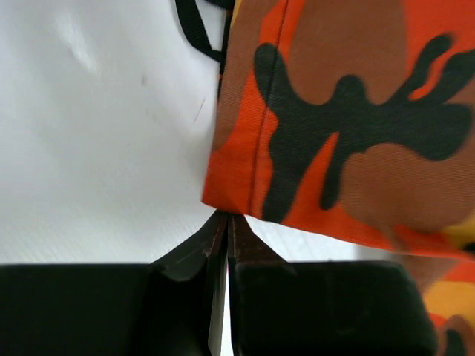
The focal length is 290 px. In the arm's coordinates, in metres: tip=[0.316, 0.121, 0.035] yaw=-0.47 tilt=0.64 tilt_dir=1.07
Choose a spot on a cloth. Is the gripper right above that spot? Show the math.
Cloth: at (344, 141)
Spot straight below the gripper: (228, 204)
Gap right in the image ≈ 0.062 m
Gap up in the image ≈ 0.035 m
Image right, in the arm's axes = (cos(yaw), sin(yaw)) = (cos(-0.47), sin(-0.47)) = (0.892, -0.453)
Image up, in the arm's axes = (-sin(yaw), cos(yaw)) = (0.453, 0.892)
Move = gap right × image right + gap up × image up = 0.062 × (0.892, -0.453) + 0.035 × (0.453, 0.892) = (0.071, 0.003) m
Goal = tip + move = (0.316, 0.121) + (0.071, 0.003) = (0.387, 0.124) m
Length of the move = √(0.071² + 0.003²) = 0.071 m
Lined up (within 0.02 m)? 0.071 ≥ 0.02, so no
